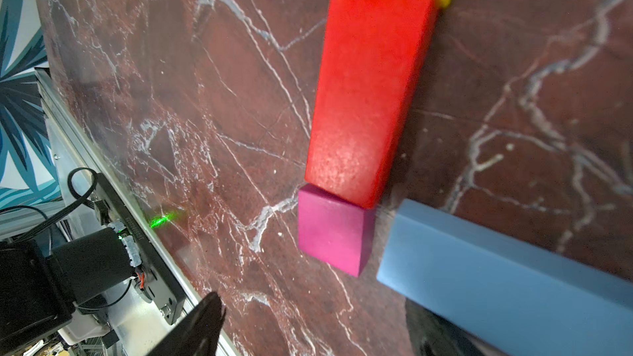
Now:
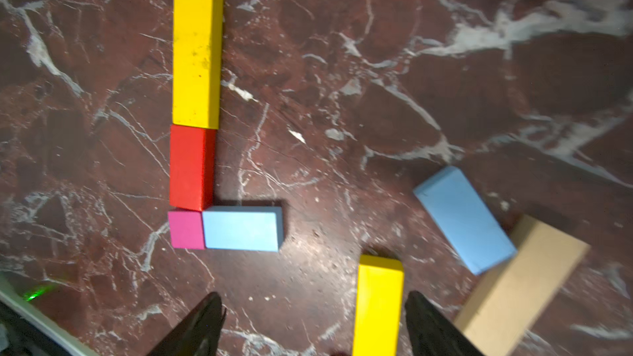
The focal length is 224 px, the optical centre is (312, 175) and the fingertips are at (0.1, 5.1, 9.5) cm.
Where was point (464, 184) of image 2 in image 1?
out of view
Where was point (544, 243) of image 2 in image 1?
out of view
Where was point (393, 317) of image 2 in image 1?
out of view
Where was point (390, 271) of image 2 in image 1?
out of view
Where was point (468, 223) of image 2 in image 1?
out of view
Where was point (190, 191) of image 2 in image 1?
[350, 161]
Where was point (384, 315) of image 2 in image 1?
out of view
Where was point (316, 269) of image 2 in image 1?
out of view
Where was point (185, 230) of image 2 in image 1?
[328, 233]
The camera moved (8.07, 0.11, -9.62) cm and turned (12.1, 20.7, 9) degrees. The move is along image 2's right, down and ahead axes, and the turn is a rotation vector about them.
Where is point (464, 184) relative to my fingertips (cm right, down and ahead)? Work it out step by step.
Same point in image 1: out of view, so can't triangulate
Depth ≈ 13.7 cm
Right of the camera = (x - centre x) · depth / focal length = (464 - 312) · 13.7 / 224 = 9.3 cm
Down from the camera = (y - centre y) · depth / focal length = (184 - 175) · 13.7 / 224 = 0.6 cm
Offset = (right, down, depth) - fingertips = (9.3, 0.6, 13.7) - (0.1, 5.1, 9.5) = (9.2, -4.5, 4.2) cm
If I closed now, would that point be between the fingertips? no
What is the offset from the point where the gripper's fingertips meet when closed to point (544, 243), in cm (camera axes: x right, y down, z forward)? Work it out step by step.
Same point in image 1: out of view, so can't triangulate
Depth ≈ 13.4 cm
Right of the camera ≈ 14.0 cm
Down from the camera ≈ 3.9 cm
Offset = (right, down, depth) - fingertips = (14.0, 3.9, 13.4) - (0.1, 5.1, 9.5) = (13.9, -1.2, 3.9) cm
If I closed now, would that point be between the fingertips? no
